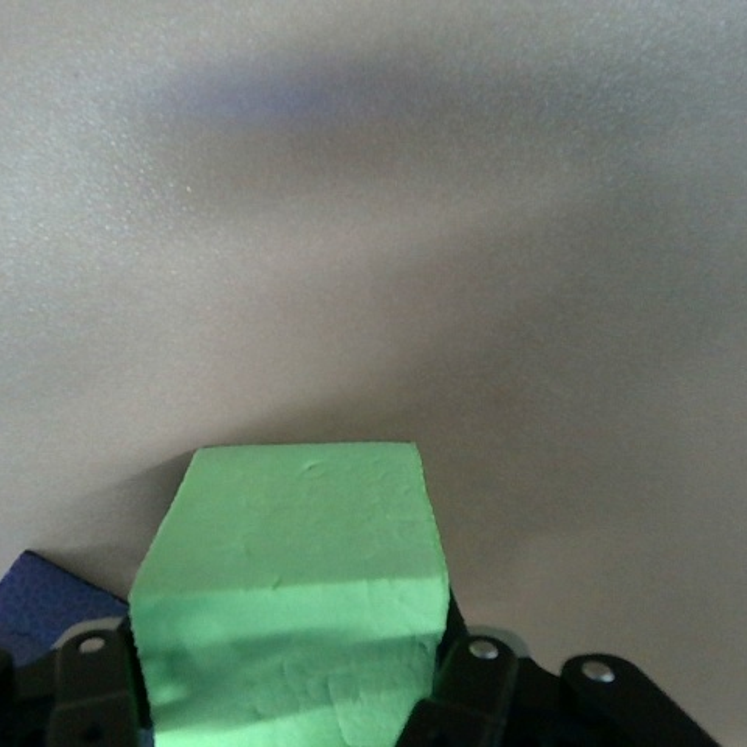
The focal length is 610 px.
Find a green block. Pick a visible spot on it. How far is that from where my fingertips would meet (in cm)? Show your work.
Where the fingertips would meet: pixel (303, 608), depth ≈ 16.4 cm
Green block: pixel (290, 598), depth ≈ 11.0 cm
Ahead = object depth − fingertip depth = 11.0 − 16.4 = -5.4 cm
Right of the fingertips ≈ 0.1 cm
Down from the fingertips ≈ -2.2 cm
Straight-line distance = √(ahead² + right² + down²) = √((-5.4)² + 0.1² + (-2.2)²) = 5.8 cm
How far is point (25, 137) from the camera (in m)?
0.136
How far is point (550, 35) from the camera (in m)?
0.133
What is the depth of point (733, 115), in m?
0.140
